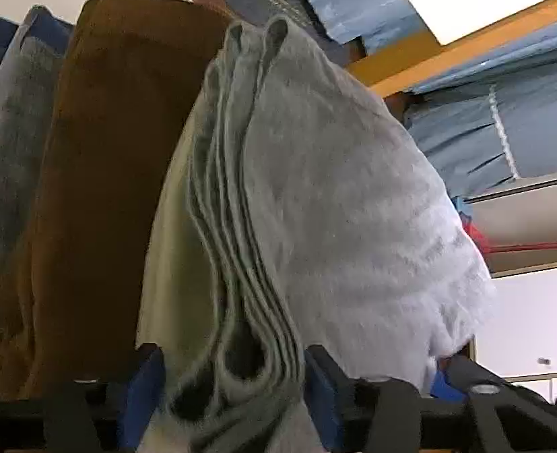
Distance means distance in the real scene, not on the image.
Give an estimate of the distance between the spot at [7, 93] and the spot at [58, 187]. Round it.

8 centimetres.

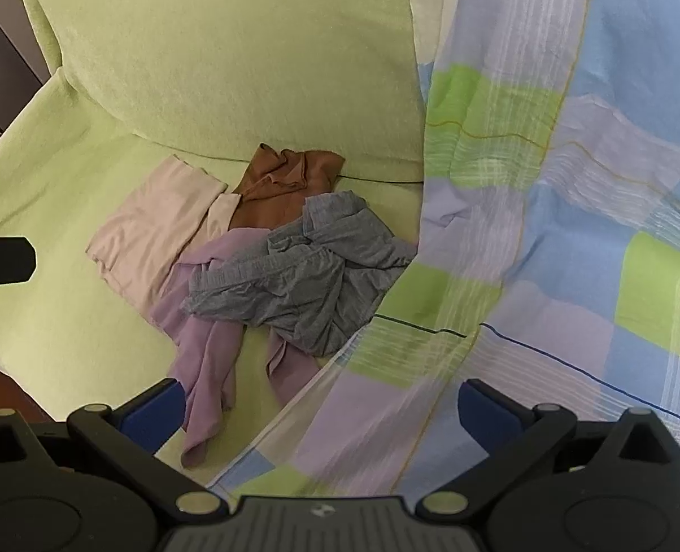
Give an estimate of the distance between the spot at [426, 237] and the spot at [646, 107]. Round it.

30 centimetres.

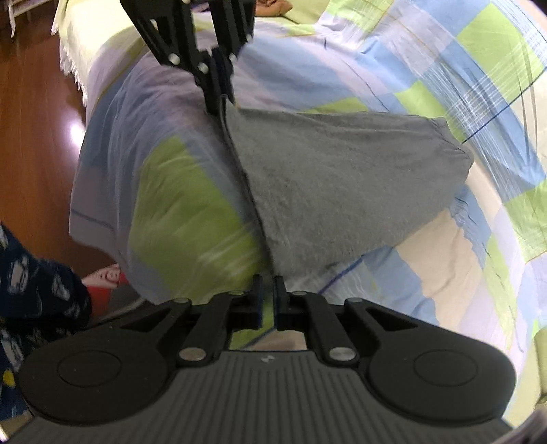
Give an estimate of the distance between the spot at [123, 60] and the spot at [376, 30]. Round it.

53 centimetres.

